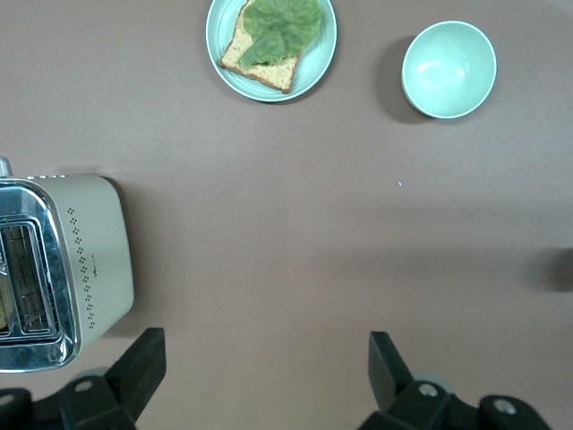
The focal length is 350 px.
distance camera to pixel x=423, y=413 - 4 in
pixel x=81, y=302/pixel x=508, y=21 closer to camera - pixel x=81, y=302
depth to pixel x=209, y=262 - 24 in
